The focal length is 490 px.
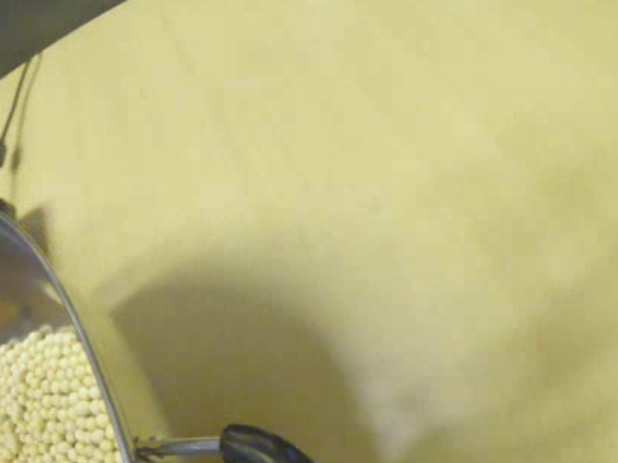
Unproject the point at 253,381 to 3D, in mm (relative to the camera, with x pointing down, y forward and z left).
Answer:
(105, 285, 34)

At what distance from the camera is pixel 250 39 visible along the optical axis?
0.44 meters

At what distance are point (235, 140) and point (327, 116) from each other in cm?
7.6

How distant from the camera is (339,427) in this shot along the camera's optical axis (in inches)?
10.20

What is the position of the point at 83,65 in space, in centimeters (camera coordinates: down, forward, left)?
(-24.1, 51.1, 26.3)

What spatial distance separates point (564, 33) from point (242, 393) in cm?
42.6

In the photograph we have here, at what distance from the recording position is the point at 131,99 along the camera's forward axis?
44.7cm

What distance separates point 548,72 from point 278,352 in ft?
1.05

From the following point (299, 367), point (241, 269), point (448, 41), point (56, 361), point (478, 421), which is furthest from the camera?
point (448, 41)

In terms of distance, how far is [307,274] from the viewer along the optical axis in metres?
0.31

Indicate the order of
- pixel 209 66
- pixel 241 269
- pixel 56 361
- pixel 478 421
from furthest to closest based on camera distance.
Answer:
pixel 209 66 > pixel 241 269 > pixel 478 421 > pixel 56 361

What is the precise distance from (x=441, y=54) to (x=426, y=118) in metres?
0.08

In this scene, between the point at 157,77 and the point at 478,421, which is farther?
the point at 157,77

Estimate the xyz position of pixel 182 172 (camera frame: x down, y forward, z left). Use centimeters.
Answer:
(-5.7, 38.0, 10.1)

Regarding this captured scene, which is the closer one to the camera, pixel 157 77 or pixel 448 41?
pixel 448 41

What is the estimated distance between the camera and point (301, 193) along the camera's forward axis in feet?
1.11

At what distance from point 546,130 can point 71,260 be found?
0.39 metres

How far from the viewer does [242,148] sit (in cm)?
37.3

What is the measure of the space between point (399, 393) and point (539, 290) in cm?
11.0

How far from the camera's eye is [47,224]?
0.40 metres

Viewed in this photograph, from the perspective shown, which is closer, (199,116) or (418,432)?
(418,432)

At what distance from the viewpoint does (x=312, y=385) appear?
275 mm

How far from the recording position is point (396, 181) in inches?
12.78
